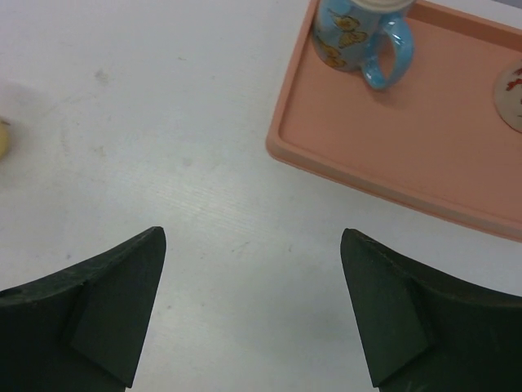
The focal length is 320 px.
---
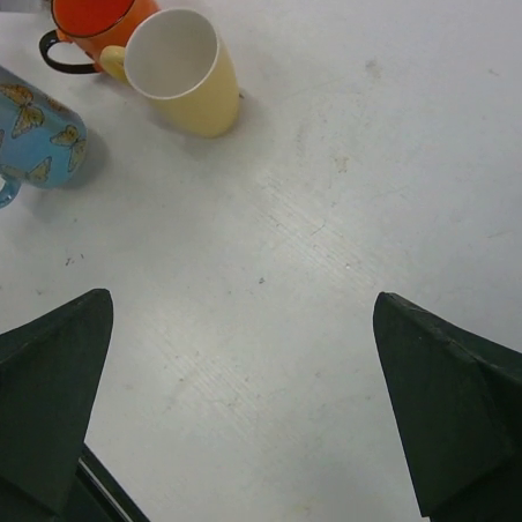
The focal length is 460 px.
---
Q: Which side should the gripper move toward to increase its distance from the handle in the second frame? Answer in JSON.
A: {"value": "right"}
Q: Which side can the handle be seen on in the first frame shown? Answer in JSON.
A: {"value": "right"}
